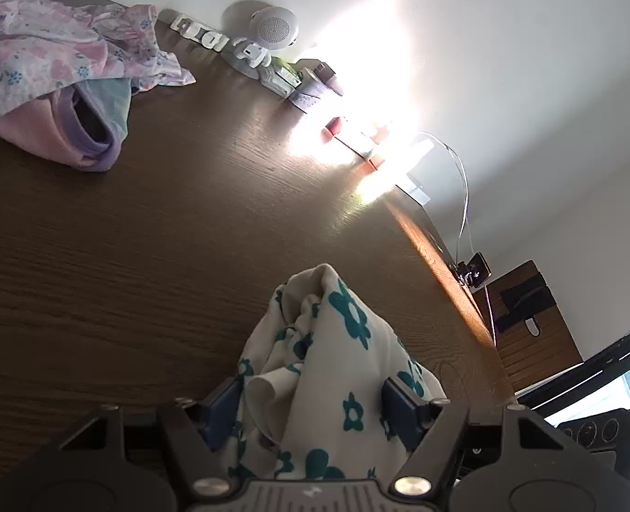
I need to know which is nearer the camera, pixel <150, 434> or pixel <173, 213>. Looks like pixel <150, 434>.
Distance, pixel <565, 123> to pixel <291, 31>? Roughly 35.0 inches.
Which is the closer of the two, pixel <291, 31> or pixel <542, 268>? The nearer one is pixel <291, 31>.
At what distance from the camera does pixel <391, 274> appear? It's about 15.9 inches away.
